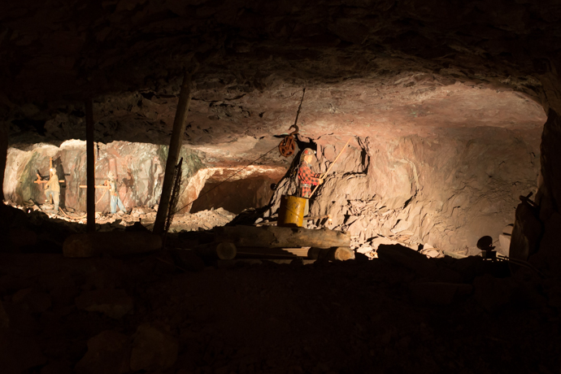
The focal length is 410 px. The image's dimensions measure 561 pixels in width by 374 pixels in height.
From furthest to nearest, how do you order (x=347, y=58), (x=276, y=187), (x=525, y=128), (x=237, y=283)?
(x=276, y=187)
(x=525, y=128)
(x=347, y=58)
(x=237, y=283)

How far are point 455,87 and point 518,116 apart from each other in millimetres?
2303

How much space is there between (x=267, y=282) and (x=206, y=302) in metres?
0.66

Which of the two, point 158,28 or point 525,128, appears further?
point 525,128

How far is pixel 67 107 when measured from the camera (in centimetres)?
752

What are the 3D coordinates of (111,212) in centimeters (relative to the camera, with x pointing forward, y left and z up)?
(2029, 862, -131)

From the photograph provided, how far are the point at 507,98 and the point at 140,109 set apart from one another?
697 centimetres

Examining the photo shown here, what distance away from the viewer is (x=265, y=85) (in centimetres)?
717

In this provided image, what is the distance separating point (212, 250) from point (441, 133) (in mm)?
6898

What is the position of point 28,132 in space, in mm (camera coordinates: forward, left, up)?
(9255, 5977, 1299)

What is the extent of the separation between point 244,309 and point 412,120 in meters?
6.95

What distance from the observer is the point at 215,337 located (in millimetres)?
3266

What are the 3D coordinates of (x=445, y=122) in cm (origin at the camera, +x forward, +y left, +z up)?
(923, -356, 140)

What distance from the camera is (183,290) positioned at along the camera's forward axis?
3.99 m

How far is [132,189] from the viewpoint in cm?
2160

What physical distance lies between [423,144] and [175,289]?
27.1ft

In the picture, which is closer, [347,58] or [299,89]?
[347,58]

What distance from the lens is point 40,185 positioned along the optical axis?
66.7ft

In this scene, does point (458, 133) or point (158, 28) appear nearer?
point (158, 28)

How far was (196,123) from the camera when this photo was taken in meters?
9.77

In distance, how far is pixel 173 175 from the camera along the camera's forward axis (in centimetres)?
594

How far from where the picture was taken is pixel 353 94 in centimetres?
771

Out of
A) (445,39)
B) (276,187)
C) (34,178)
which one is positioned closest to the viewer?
(445,39)
